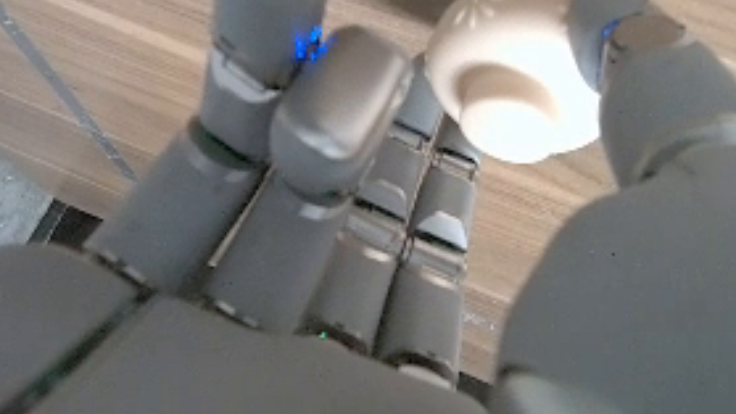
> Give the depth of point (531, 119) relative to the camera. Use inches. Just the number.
5.3
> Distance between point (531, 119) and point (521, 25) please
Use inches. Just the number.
0.8
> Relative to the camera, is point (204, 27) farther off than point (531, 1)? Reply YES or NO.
YES.
